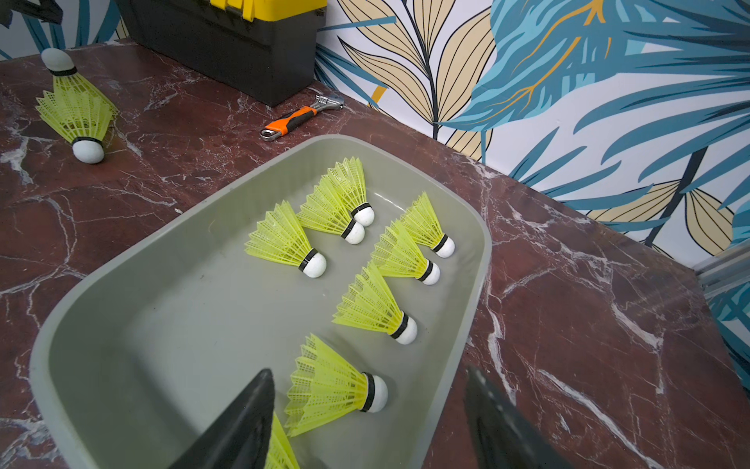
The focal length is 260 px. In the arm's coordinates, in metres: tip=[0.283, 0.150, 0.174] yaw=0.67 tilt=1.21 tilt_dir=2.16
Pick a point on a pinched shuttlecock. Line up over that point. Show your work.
Pinched shuttlecock: pixel (332, 391)
Going straight down, the gripper lands at: (327, 440)
Error right in the picture ~ -0.003 m
Error up in the picture ~ 0.023 m
Picture right, in the arm's axes = (cos(yaw), sin(yaw)) = (cos(0.67), sin(0.67)) = (0.784, 0.621)
Picture up, in the arm's axes = (-sin(yaw), cos(yaw)) = (-0.621, 0.784)
Move = error right * picture right + error up * picture up = -0.003 * (0.784, 0.621) + 0.023 * (-0.621, 0.784) = (-0.017, 0.016) m
Target = tip + move = (0.283, 0.150) + (-0.017, 0.016) = (0.266, 0.166) m
Distance to move = sqrt((-0.017)**2 + 0.016**2) = 0.023 m
Lined up before the move (within 0.02 m)? 0.023 >= 0.02, so no
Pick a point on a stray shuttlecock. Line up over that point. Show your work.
Stray shuttlecock: pixel (420, 222)
Going straight down, the gripper lands at: (327, 440)
Error right in the picture ~ 0.086 m
Error up in the picture ~ 0.197 m
Picture right, in the arm's axes = (cos(yaw), sin(yaw)) = (cos(0.67), sin(0.67)) = (0.784, 0.621)
Picture up, in the arm's axes = (-sin(yaw), cos(yaw)) = (-0.621, 0.784)
Move = error right * picture right + error up * picture up = 0.086 * (0.784, 0.621) + 0.197 * (-0.621, 0.784) = (-0.055, 0.208) m
Target = tip + move = (0.283, 0.150) + (-0.055, 0.208) = (0.228, 0.358) m
Distance to move = sqrt((-0.055)**2 + 0.208**2) = 0.215 m
Lined up before the move (within 0.02 m)? 0.215 >= 0.02, so no
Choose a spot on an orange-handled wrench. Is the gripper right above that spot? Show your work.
Orange-handled wrench: pixel (293, 119)
Going straight down, the gripper lands at: (327, 440)
Error right in the picture ~ -0.106 m
Error up in the picture ~ 0.404 m
Picture right, in the arm's axes = (cos(yaw), sin(yaw)) = (cos(0.67), sin(0.67)) = (0.784, 0.621)
Picture up, in the arm's axes = (-sin(yaw), cos(yaw)) = (-0.621, 0.784)
Move = error right * picture right + error up * picture up = -0.106 * (0.784, 0.621) + 0.404 * (-0.621, 0.784) = (-0.334, 0.251) m
Target = tip + move = (0.283, 0.150) + (-0.334, 0.251) = (-0.051, 0.401) m
Distance to move = sqrt((-0.334)**2 + 0.251**2) = 0.418 m
Lined up (within 0.02 m)? 0.418 >= 0.02, so no
